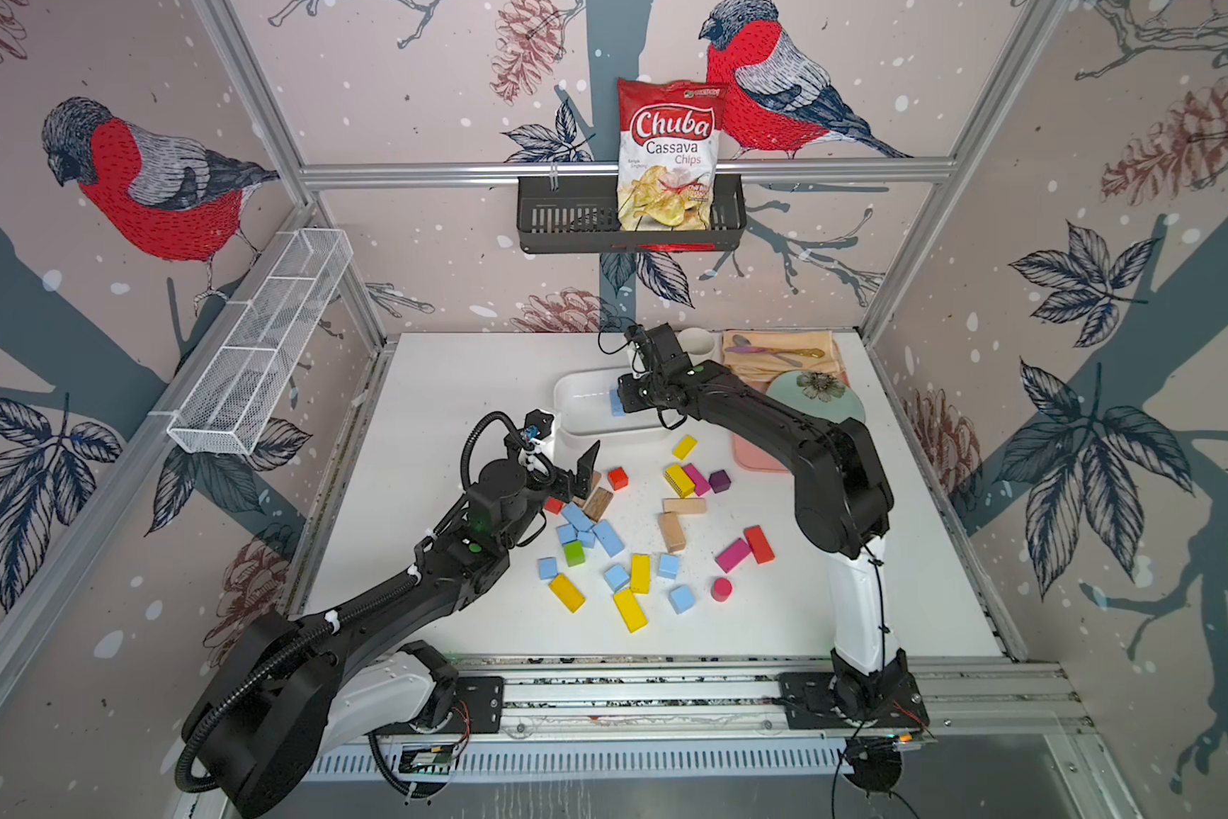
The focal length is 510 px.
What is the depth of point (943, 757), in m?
0.71
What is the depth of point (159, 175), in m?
0.68
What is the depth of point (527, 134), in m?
0.92
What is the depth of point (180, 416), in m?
0.65
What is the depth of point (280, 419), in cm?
91.8
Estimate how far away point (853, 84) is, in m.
0.86
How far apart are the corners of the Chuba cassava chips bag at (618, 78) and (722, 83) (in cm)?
17.1
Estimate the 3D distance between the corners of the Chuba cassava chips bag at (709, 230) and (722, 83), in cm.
23.2
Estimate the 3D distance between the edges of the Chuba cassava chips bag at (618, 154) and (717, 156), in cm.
16.6
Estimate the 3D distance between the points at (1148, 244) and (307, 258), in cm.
123.9
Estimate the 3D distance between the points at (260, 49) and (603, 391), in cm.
81.7
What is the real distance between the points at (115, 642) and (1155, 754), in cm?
127.4
